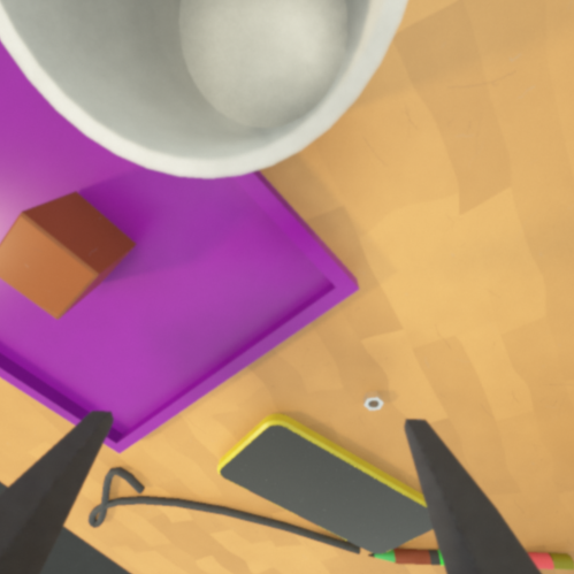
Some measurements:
Query: How far does the camera sit from the tray at pixel (162, 295)?
Result: Around 0.172 metres.
Query: Which of the nut at pixel (375, 399) and the point at (39, 253) is the camera farther from?
Result: The nut at pixel (375, 399).
Query: farther from camera: the cube at pixel (59, 252) or the pen at pixel (435, 558)?
Result: The pen.
Query: Find the distance between the phone at pixel (326, 484) and the camera.
Result: Around 0.231 metres.
Query: What depth does the camera see the point at (504, 402) at?
Result: Around 0.194 metres.
Query: depth from camera for the point at (534, 163)
Result: Around 0.133 metres.
